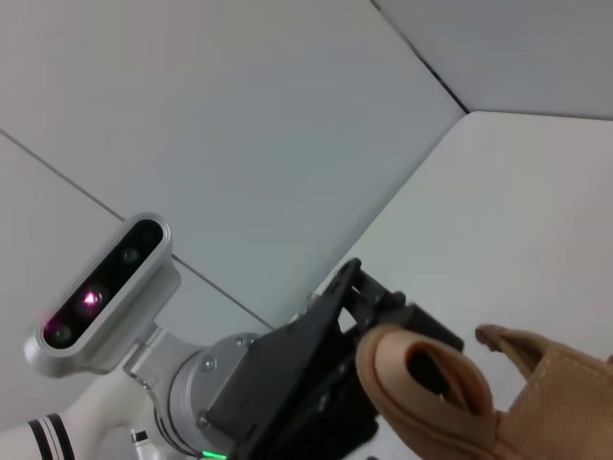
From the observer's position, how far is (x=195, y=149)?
28.12 inches

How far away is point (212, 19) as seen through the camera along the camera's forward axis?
684 millimetres

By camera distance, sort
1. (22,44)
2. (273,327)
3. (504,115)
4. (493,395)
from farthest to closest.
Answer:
(273,327) → (504,115) → (22,44) → (493,395)

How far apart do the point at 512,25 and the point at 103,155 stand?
0.468 m

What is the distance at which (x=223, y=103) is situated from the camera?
71.2 centimetres

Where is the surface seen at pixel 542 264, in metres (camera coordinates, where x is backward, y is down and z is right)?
(-0.511, 0.029, 0.201)

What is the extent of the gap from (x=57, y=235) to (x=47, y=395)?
7.99 inches

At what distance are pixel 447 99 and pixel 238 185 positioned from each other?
31.6 centimetres

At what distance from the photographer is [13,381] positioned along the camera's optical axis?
2.318ft

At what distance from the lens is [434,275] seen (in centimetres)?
61.4

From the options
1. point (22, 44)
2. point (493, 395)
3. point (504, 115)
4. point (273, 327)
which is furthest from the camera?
point (273, 327)

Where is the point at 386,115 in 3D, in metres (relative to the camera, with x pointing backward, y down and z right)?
(-0.788, -0.157, 0.100)

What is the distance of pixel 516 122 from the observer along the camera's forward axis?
0.684 metres

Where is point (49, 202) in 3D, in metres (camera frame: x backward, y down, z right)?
(-0.672, -0.033, -0.303)

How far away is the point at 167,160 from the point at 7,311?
256 millimetres

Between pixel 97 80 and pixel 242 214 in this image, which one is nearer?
pixel 97 80

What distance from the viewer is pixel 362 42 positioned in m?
0.752

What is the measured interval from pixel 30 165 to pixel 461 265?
19.07 inches

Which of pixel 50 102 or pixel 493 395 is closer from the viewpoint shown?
pixel 493 395

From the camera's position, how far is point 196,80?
0.695 m

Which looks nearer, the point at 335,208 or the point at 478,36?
the point at 478,36

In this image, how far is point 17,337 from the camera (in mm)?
696

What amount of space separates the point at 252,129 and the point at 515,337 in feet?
1.949
